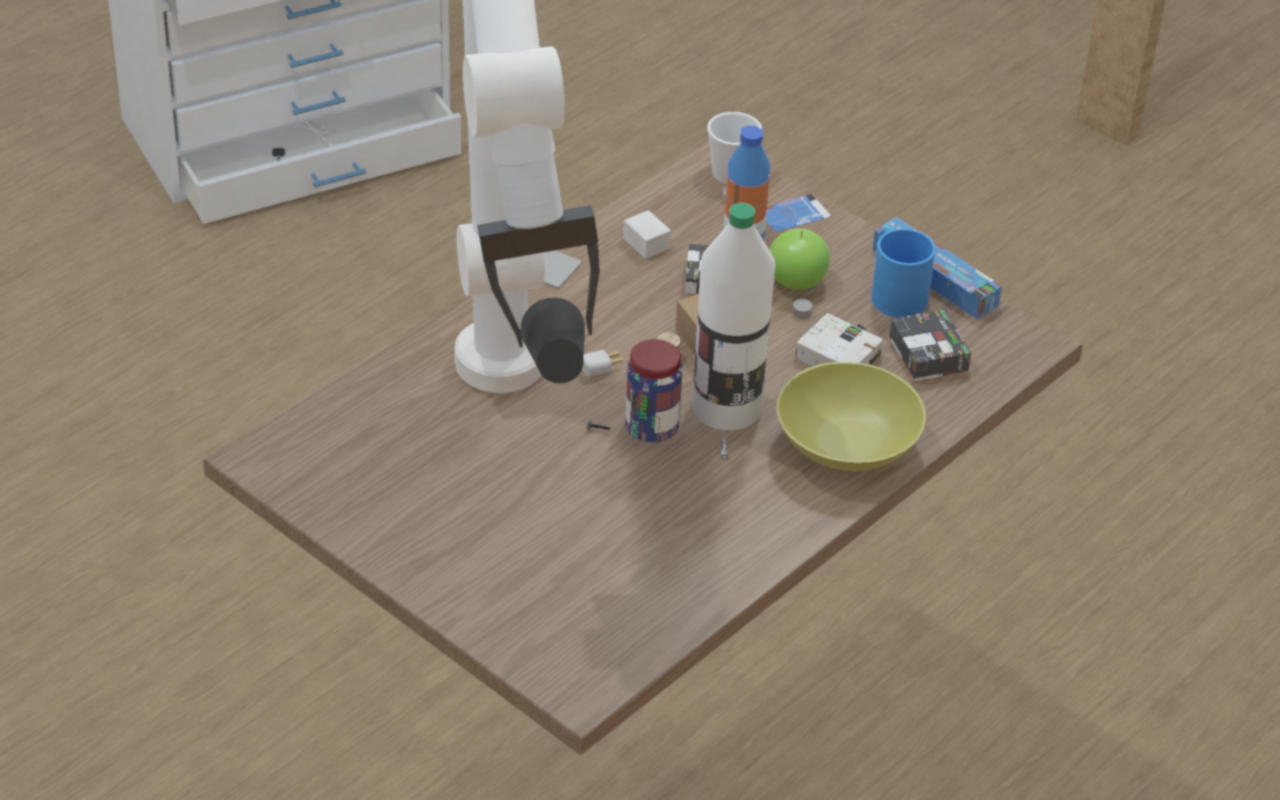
Tell me the distance from the camera to the jar near (653, 391). (in centimeters) Leave out the unit. 329
Which lies at a shorter distance from the camera: point (1001, 179) or point (798, 493)? point (798, 493)
Tell which is farther away: the mug near (902, 272) or point (890, 522). point (890, 522)
The plug near (599, 363) — depth (centimeters)? Leave out the unit. 343
Which is the closer of the two, point (131, 253) or the bowl near (850, 415)? bowl near (850, 415)
Not the pixel distance, the real one: how far is the mug near (902, 272) from the bowl near (850, 415) (centimeters)? Leave out the unit. 22
